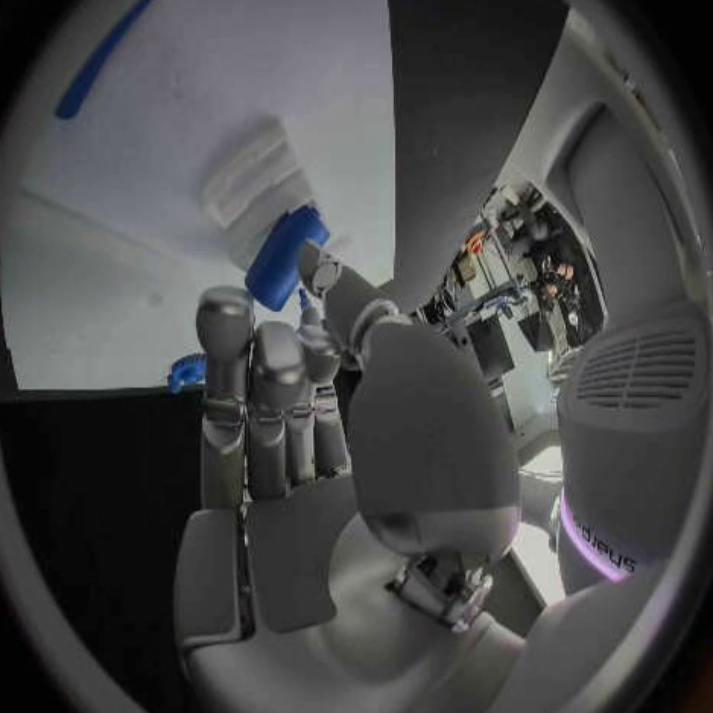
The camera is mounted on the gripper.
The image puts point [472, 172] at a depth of one hundred sixty-five millimetres.
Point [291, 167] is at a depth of eighty-nine millimetres.
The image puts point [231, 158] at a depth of seventy-five millimetres.
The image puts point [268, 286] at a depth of one hundred eighteen millimetres.
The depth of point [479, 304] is one thousand fifteen millimetres.
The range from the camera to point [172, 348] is one hundred seventy-nine millimetres.
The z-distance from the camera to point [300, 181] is one hundred one millimetres.
